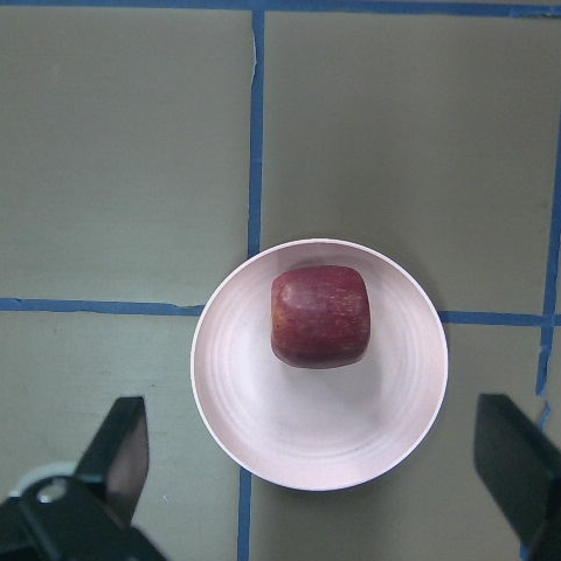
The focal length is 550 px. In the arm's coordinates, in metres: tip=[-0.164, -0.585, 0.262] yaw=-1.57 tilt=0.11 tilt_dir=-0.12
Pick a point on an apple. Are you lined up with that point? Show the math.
Apple: pixel (319, 303)
Where the gripper would land: (290, 306)
Gap right in the image ≈ 0.019 m
Gap up in the image ≈ 0.001 m
Image right, in the arm's axes = (cos(yaw), sin(yaw)) = (cos(-1.57), sin(-1.57)) = (0.001, -1.000)
Image up, in the arm's axes = (-sin(yaw), cos(yaw)) = (1.000, 0.001)
Move = gap right · image right + gap up · image up = 0.019 · (0.001, -1.000) + 0.001 · (1.000, 0.001) = (0.001, -0.019) m
New position = tip + move = (-0.164, -0.585) + (0.001, -0.019) = (-0.163, -0.604) m
Length of the move = √(0.001² + (-0.019)²) = 0.019 m
Lined up (within 0.02 m)? 0.019 < 0.02, so yes
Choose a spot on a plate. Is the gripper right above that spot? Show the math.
Plate: pixel (305, 429)
Where the gripper would land: (290, 306)
Gap right in the image ≈ 0.013 m
Gap up in the image ≈ -0.113 m
Image right, in the arm's axes = (cos(yaw), sin(yaw)) = (cos(-1.57), sin(-1.57)) = (0.001, -1.000)
Image up, in the arm's axes = (-sin(yaw), cos(yaw)) = (1.000, 0.001)
Move = gap right · image right + gap up · image up = 0.013 · (0.001, -1.000) + (-0.113) · (1.000, 0.001) = (-0.113, -0.013) m
New position = tip + move = (-0.164, -0.585) + (-0.113, -0.013) = (-0.277, -0.598) m
Length of the move = √((-0.113)² + (-0.013)²) = 0.114 m
Lined up (within 0.02 m)? 0.114 ≥ 0.02, so no
